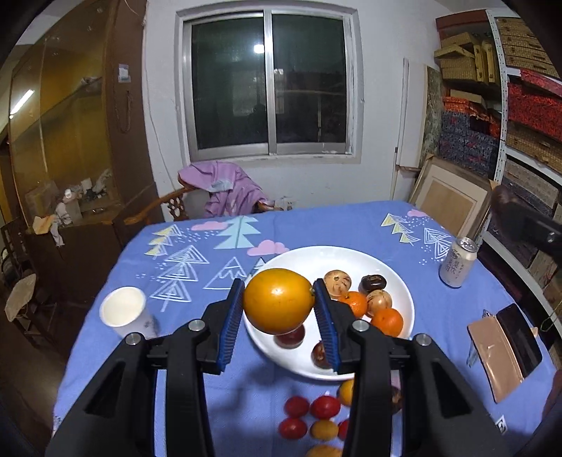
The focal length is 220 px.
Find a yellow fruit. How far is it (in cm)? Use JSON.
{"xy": [278, 295], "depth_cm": 10.1}
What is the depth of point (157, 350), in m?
0.065
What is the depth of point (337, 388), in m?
0.206
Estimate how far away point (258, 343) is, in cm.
23.4
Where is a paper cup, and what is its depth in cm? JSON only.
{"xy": [123, 311], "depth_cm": 23.4}
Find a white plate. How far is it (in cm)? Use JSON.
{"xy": [311, 262], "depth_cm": 38.7}
